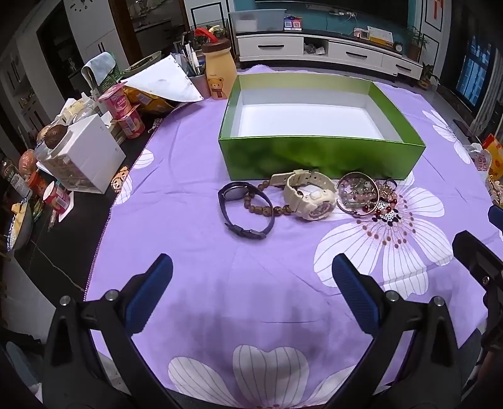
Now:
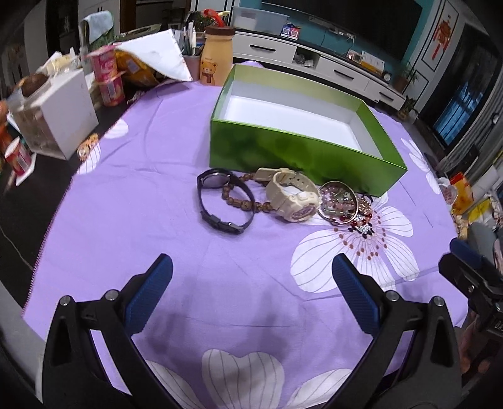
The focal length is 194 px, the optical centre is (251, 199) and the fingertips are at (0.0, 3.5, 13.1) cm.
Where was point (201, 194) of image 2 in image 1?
[225, 206]
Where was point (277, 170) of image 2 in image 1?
[291, 173]
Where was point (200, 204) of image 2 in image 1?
[224, 216]
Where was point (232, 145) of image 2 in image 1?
[248, 156]
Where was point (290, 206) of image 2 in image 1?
[305, 206]
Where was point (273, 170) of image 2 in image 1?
[286, 174]
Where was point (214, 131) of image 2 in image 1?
[227, 147]
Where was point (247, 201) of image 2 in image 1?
[267, 207]
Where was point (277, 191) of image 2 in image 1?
[291, 194]
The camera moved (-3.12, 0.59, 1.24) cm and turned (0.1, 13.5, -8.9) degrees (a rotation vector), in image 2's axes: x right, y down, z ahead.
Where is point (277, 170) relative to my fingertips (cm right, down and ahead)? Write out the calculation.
Same point in image 1: (291, 173)
Lens distortion: small
With the camera's turn undone = (291, 173) rotated by (-0.1, -13.5, 8.9) degrees = (248, 177)
Disparity in x = 248 - 277 = -29 px
Pixels from centre = 248 - 251 = -3 px
Depth = (focal length * move right - pixels from centre * move ahead) / disparity = (194 * (-3.12) - (-3) * 1.24) / (-29) = (-605.28 - (-3.72)) / (-29) = -601.56 / (-29) = 20.7 cm
Right of the camera = (x - centre x) * depth / focal length = (277 - 251) * 20.7 / 194 = 2.8 cm
Down from the camera = (y - centre y) * depth / focal length = (170 - 199) * 20.7 / 194 = -3.1 cm
From the fingertips = (right, down, depth) - fingertips = (2.8, -3.1, 20.7) - (0.0, 3.5, 13.1) = (2.8, -6.6, 7.6) cm
Between the fingers? no
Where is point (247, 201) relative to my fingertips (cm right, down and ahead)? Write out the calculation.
Same point in image 1: (267, 207)
Lens distortion: small
With the camera's turn undone = (267, 207) rotated by (-0.1, -13.5, 8.9) degrees = (220, 206)
Disparity in x = 220 - 247 = -27 px
Pixels from centre = 220 - 251 = -31 px
Depth = (focal length * move right - pixels from centre * move ahead) / disparity = (194 * (-3.12) - (-31) * 1.24) / (-27) = (-605.28 - (-38.44)) / (-27) = -566.84 / (-27) = 21.0 cm
Right of the camera = (x - centre x) * depth / focal length = (247 - 251) * 21.0 / 194 = -0.4 cm
Down from the camera = (y - centre y) * depth / focal length = (201 - 199) * 21.0 / 194 = 0.2 cm
From the fingertips = (right, down, depth) - fingertips = (-0.4, 0.2, 21.0) - (0.0, 3.5, 13.1) = (-0.4, -3.3, 7.9) cm
Between the fingers? no
